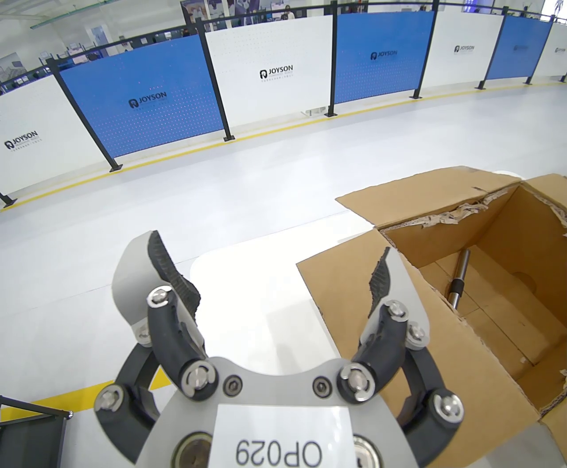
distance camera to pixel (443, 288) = 14.9 in
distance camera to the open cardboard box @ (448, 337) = 7.4 in
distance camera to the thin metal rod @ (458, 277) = 14.9 in
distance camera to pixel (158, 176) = 84.9 in
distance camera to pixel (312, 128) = 102.4 in
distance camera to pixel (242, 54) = 84.8 in
